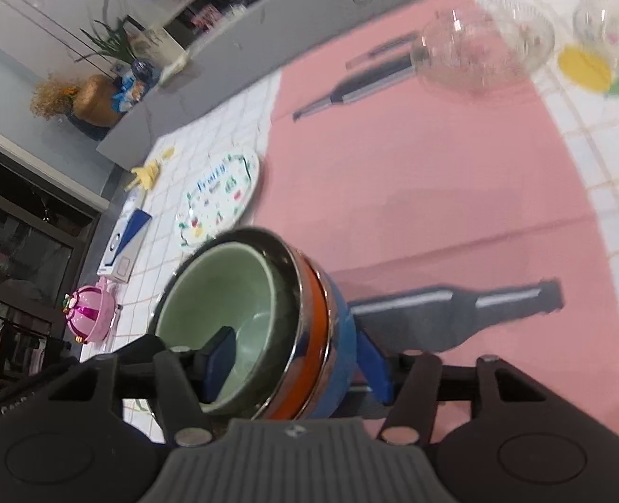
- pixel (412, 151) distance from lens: 10.5 in
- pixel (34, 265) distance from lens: 78.7 in
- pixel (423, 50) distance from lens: 12.2 in
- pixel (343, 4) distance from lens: 44.0 in
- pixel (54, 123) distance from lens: 71.5 in
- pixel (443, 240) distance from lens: 8.7 in
